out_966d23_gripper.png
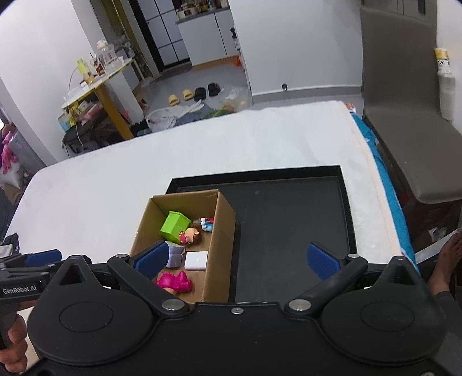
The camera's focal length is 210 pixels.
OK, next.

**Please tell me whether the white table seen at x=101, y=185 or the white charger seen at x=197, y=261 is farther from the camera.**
The white table

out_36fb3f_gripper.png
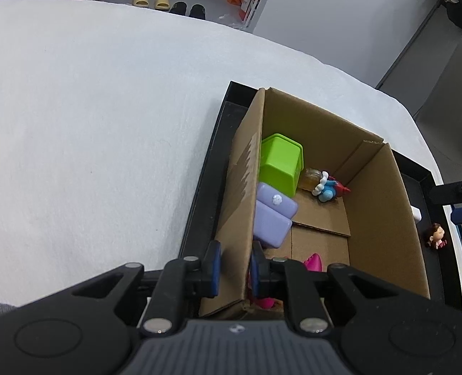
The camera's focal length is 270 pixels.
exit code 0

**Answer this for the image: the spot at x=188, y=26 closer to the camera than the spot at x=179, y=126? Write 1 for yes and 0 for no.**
0

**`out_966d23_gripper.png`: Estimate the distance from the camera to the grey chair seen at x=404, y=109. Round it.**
59 centimetres

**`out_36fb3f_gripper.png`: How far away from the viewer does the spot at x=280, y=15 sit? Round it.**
128 centimetres

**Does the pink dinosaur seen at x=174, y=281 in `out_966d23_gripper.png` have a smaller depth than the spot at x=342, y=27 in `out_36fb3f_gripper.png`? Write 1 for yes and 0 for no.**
1

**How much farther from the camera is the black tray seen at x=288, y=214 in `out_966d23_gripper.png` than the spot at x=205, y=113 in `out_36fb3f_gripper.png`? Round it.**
9 centimetres

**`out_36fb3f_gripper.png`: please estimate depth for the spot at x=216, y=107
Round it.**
36 centimetres

